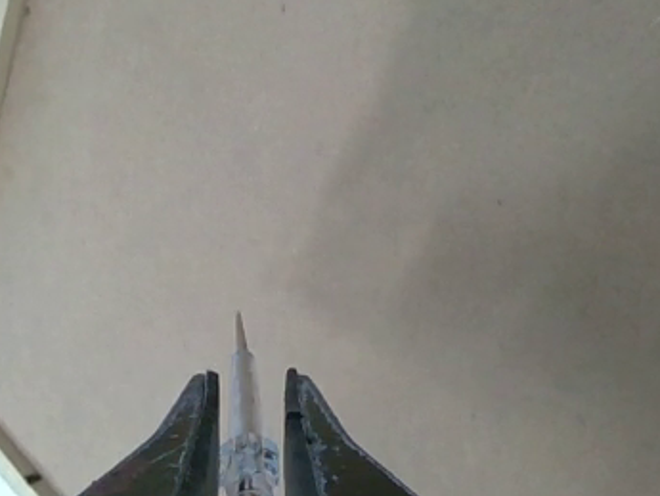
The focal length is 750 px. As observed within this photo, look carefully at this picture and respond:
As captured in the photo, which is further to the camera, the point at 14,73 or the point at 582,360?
the point at 14,73

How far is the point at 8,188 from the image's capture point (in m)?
0.271

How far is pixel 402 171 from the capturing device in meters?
0.183

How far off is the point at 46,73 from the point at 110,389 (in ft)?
0.371

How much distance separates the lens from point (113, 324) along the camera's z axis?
0.844 feet

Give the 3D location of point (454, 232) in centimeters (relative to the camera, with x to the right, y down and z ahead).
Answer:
(2.9, -0.3, 17.9)

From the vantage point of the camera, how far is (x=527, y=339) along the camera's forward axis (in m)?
0.176

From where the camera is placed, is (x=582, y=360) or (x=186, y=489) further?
(x=582, y=360)

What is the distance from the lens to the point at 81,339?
0.887 feet

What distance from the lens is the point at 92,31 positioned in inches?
8.92

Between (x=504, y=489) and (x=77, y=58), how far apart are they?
0.178 meters

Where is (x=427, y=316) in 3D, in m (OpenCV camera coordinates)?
(0.024, 0.017, 0.189)

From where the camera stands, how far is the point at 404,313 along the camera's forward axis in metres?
0.192

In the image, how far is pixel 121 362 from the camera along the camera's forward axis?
261 millimetres

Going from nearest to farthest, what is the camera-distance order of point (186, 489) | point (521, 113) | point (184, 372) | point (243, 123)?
point (186, 489) < point (521, 113) < point (243, 123) < point (184, 372)

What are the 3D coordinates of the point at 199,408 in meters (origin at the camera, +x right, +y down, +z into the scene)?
(-0.022, 0.028, 0.127)

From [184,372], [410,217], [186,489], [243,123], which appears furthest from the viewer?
[184,372]

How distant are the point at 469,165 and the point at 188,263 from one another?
9.7 cm

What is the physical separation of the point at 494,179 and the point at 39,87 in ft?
0.522

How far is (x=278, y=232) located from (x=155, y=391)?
8.6cm

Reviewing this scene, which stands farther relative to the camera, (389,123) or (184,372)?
(184,372)

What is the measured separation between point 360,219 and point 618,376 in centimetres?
7.1

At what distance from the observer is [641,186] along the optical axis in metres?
0.155
